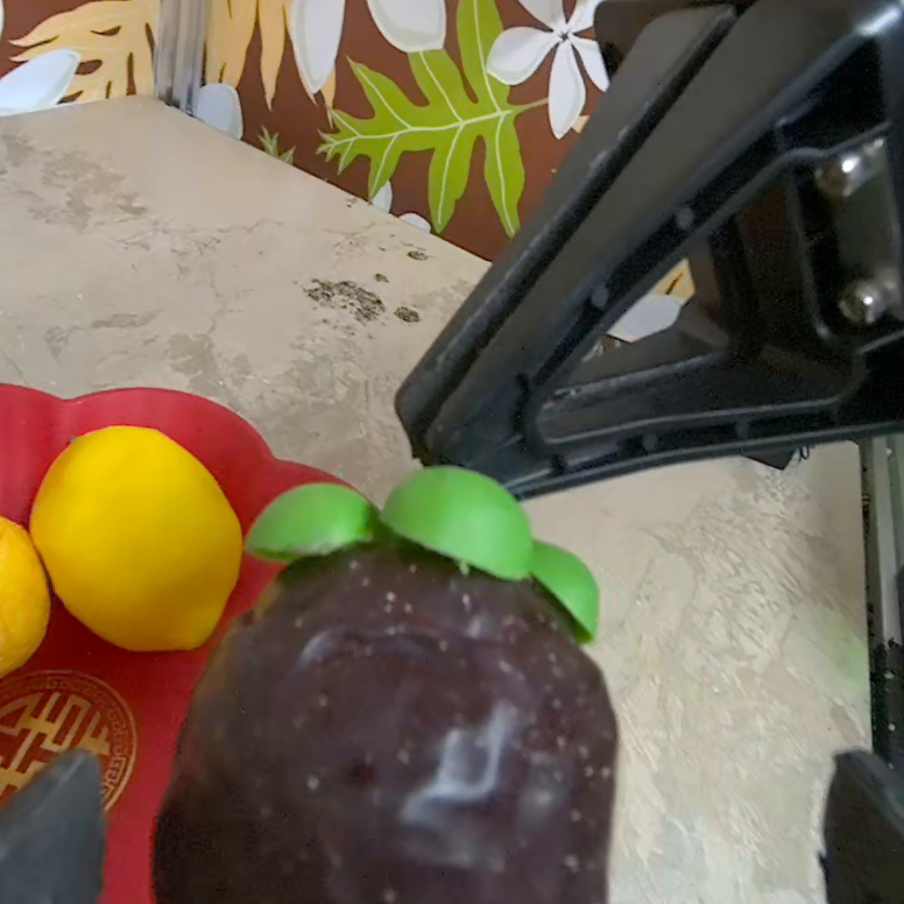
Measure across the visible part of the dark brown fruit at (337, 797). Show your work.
Real size ≈ 5.1 cm
Edge pixels: (169, 786), (611, 816)
Size in the image = sqrt((611 - 169)^2 + (816 - 786)^2) = 443 px
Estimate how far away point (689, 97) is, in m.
0.113
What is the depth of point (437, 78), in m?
0.719
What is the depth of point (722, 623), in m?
0.399
